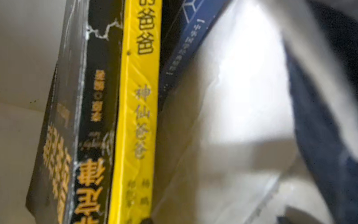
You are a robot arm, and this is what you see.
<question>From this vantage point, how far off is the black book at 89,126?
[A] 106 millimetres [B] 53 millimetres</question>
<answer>[A]</answer>
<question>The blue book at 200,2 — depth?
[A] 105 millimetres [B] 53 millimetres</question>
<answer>[A]</answer>
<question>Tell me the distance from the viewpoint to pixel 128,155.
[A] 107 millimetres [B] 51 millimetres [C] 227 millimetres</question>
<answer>[A]</answer>
